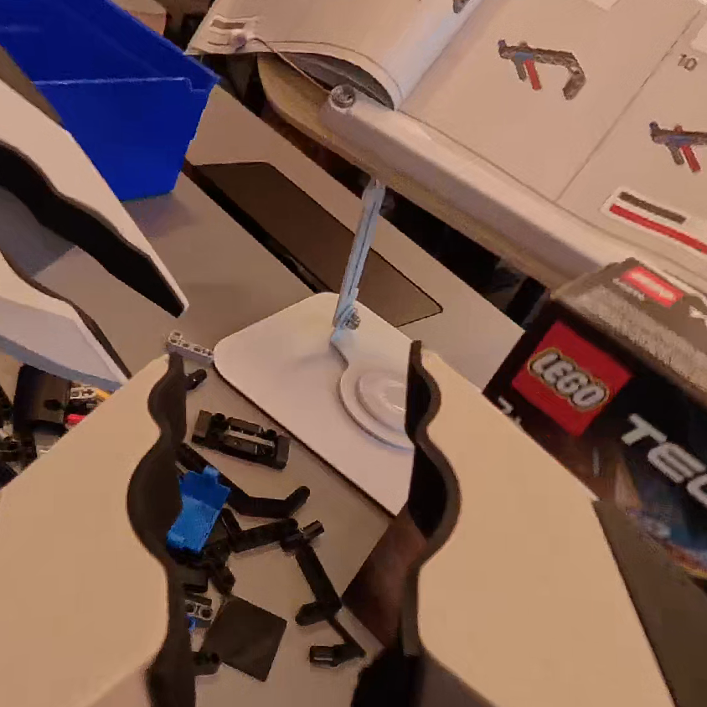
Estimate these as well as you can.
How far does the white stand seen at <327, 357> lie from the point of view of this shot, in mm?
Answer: about 483 millimetres
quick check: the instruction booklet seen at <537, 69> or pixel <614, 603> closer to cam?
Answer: pixel <614, 603>
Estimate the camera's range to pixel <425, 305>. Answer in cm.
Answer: about 60.5 centimetres
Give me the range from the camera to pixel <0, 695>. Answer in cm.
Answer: about 6.1 centimetres
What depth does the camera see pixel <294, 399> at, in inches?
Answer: about 17.1 inches
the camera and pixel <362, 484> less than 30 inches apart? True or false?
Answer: true
